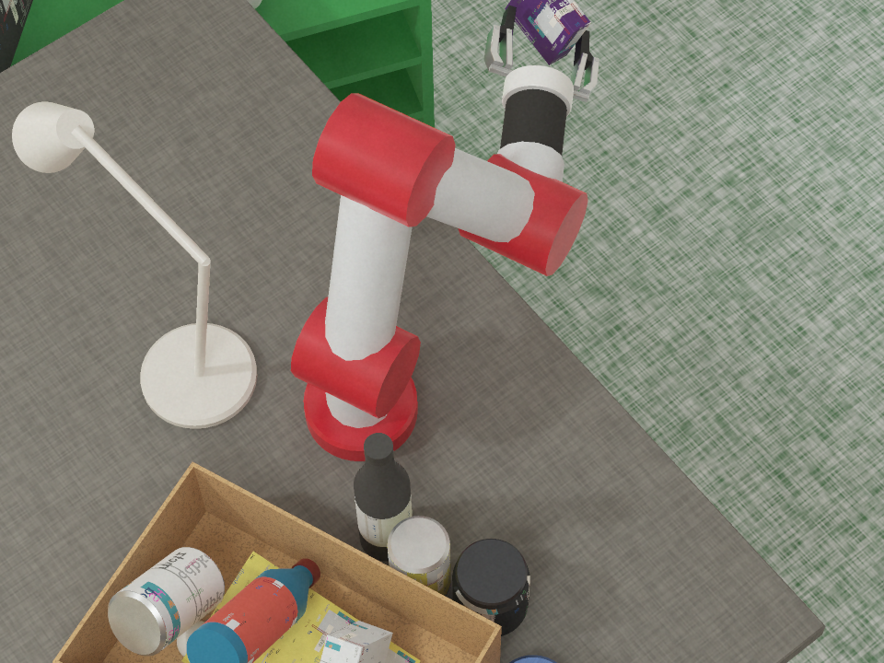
If I'm looking through this camera, how far away is the jar near x=493, y=582 (m)? -> 2.09 m
Say the depth of the can near x=422, y=552. [m] -> 2.08 m
Distance, the bottle near x=380, y=495 to the can near x=422, y=552 (m)? -> 0.07 m
What's the 3D distance the jar near x=493, y=582 to point x=428, y=631 (m)? -> 0.12 m
Let me know the depth of point x=464, y=627. [m] -> 2.09 m
How much distance lies between point x=509, y=66 and point x=200, y=568, point to point (m)? -> 0.66 m
Estimate depth: the bottle near x=380, y=495. [m] -> 2.07 m
